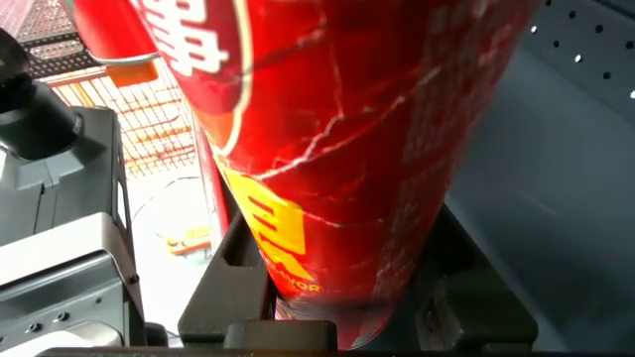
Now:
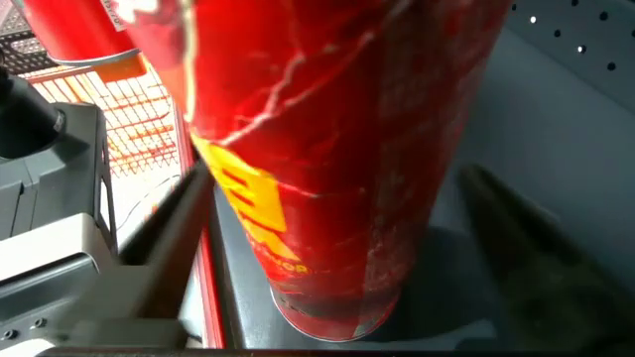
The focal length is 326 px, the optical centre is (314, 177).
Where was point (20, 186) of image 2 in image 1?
[41, 187]
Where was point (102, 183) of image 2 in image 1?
[118, 184]
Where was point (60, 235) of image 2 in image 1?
[81, 233]
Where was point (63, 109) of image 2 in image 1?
[81, 113]
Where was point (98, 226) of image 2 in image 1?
[116, 225]
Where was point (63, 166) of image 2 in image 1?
[81, 167]
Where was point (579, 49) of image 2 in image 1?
[577, 58]
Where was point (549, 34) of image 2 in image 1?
[549, 44]
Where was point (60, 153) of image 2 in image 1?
[78, 155]
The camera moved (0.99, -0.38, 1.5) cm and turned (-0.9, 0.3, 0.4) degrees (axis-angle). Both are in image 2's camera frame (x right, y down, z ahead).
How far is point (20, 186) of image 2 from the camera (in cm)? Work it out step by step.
In image 1: (41, 187)
Lens distortion: small
With the camera's turn undone = (41, 187) rotated by (0.9, -0.3, -0.4) degrees = (38, 184)
Disparity in x = 38 - 20 = 18 px
Pixels from centre = 38 - 314 = -276 px
Depth = (focal length * move right - pixels from centre * move ahead) / disparity = (326 * 0.99 - (-276) * 1.5) / 18 = (322.74 - (-414)) / 18 = 736.74 / 18 = 40.9 cm
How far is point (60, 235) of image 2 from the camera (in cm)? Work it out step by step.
In image 1: (81, 233)
Lens distortion: small
With the camera's turn undone = (81, 233) rotated by (0.9, -0.3, -0.4) degrees = (79, 230)
Disparity in x = 79 - 60 = 19 px
Pixels from centre = 79 - 314 = -235 px
Depth = (focal length * move right - pixels from centre * move ahead) / disparity = (326 * 0.99 - (-235) * 1.5) / 19 = (322.74 - (-352.5)) / 19 = 675.24 / 19 = 35.5 cm
